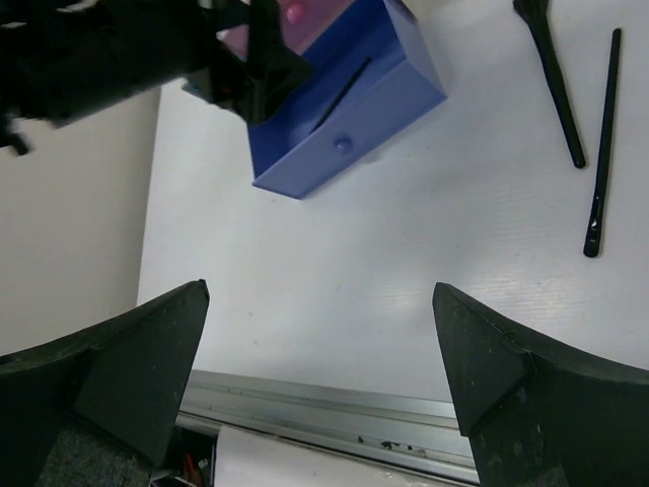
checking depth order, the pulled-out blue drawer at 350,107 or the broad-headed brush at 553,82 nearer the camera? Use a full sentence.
Of the pulled-out blue drawer at 350,107 and the broad-headed brush at 553,82, the camera is closer to the broad-headed brush.
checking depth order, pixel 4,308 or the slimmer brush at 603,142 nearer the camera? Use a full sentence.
Of pixel 4,308 and the slimmer brush at 603,142, the camera is closer to the slimmer brush at 603,142.
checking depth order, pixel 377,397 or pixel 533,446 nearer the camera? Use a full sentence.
Of pixel 377,397 and pixel 533,446, the camera is closer to pixel 533,446.
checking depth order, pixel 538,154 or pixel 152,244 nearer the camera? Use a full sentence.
Of pixel 538,154 and pixel 152,244, the camera is closer to pixel 538,154.
